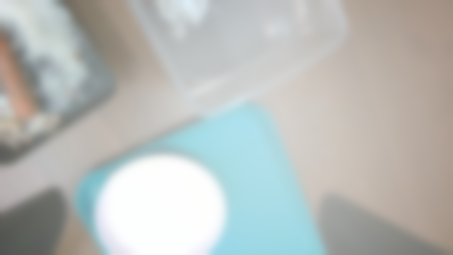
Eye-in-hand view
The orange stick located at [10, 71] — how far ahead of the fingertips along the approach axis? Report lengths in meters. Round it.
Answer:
0.22
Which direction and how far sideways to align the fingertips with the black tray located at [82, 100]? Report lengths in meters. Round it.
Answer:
0.15 left
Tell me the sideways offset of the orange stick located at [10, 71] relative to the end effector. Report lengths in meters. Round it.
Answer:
0.22 left
